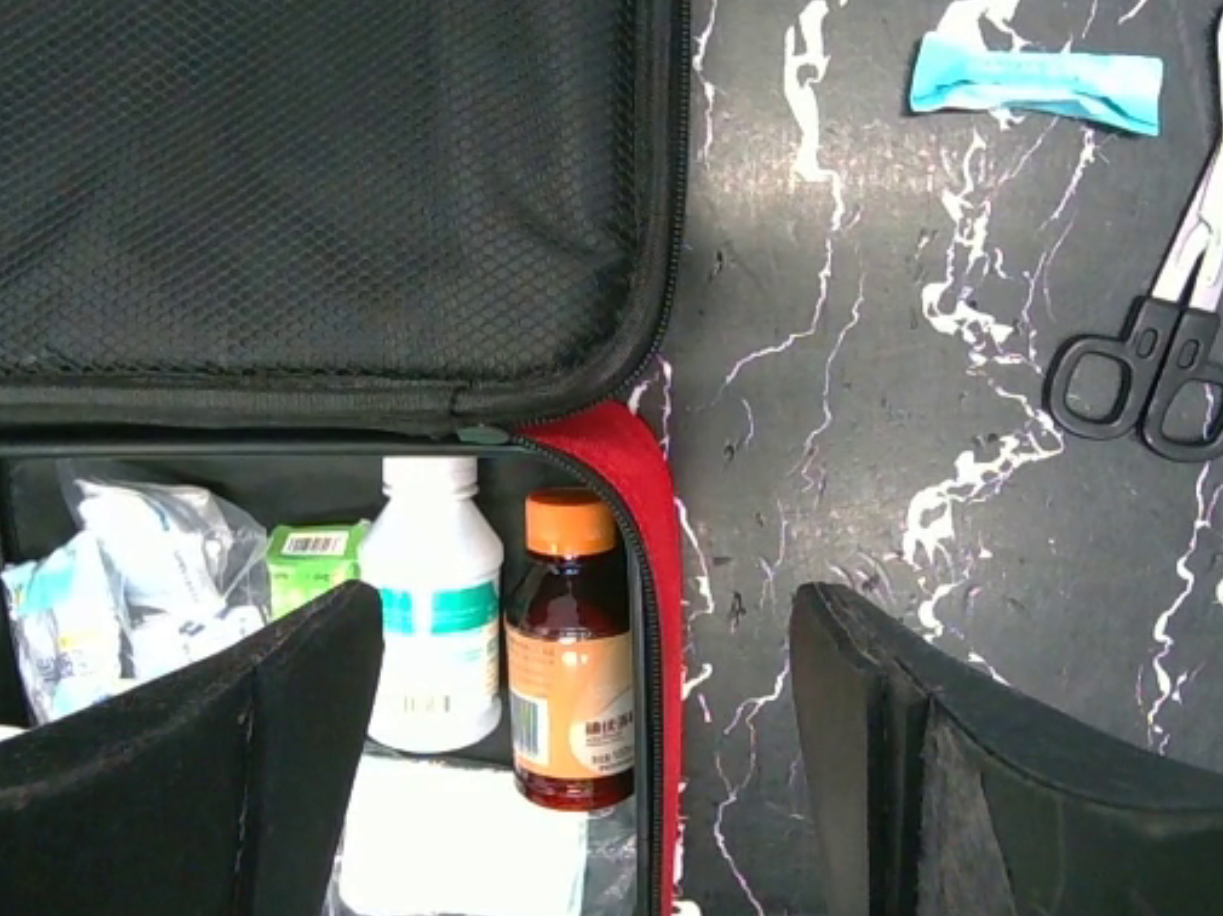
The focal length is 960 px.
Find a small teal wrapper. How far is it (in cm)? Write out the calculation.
Position in the image: (1105, 88)
Opposite edges: (917, 71), (1158, 95)
Size in the image = sqrt((1158 - 917)**2 + (95 - 71)**2) = 242 px
True size ~ 7.2 cm
Depth = focal length * true size / size in the image = 960 * 7.2 / 242 = 28.6 cm
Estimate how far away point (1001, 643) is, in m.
0.333
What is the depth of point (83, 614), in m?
0.312
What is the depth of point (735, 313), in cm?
31.2
